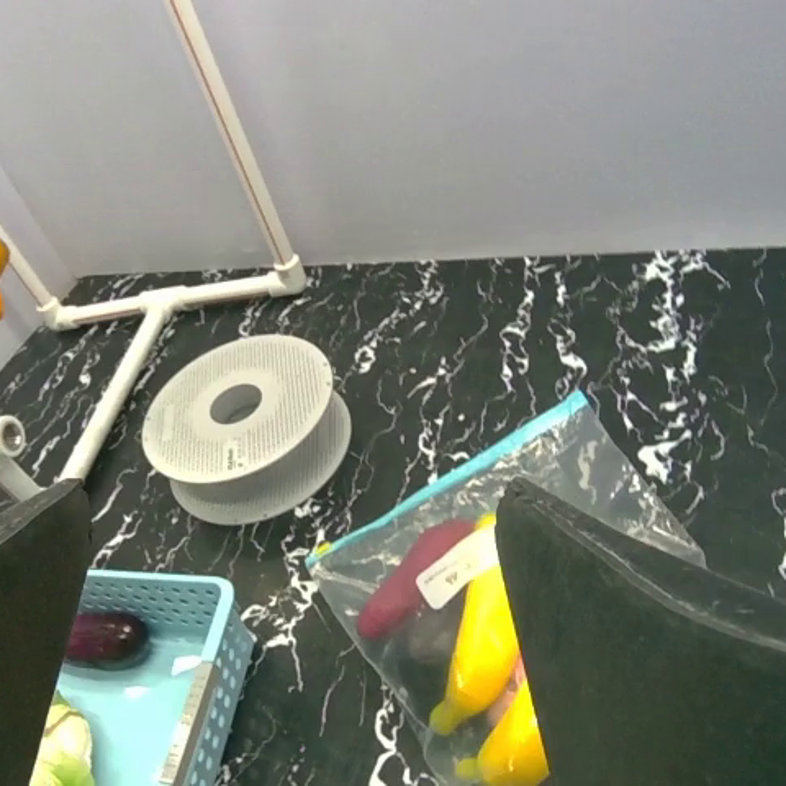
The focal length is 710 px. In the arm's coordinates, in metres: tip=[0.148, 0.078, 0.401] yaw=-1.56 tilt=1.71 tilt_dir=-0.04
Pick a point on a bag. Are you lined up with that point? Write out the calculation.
Bag: at (408, 573)
Going straight down, the gripper lands: below the picture
Offset right in the picture ≈ -0.021 m
Offset up in the picture ≈ 0.202 m
Picture right, in the arm's axes = (cos(yaw), sin(yaw)) = (cos(-1.56), sin(-1.56)) = (0.011, -1.000)
Picture up, in the arm's axes = (-sin(yaw), cos(yaw)) = (1.000, 0.011)
Move = offset right · picture right + offset up · picture up = -0.021 · (0.011, -1.000) + 0.202 · (1.000, 0.011) = (0.202, 0.023) m
Target = tip + move = (0.148, 0.078) + (0.202, 0.023) = (0.350, 0.101) m
Length of the move = √(0.202² + 0.023²) = 0.203 m
Lined up (within 0.02 m)? 0.203 ≥ 0.02, so no
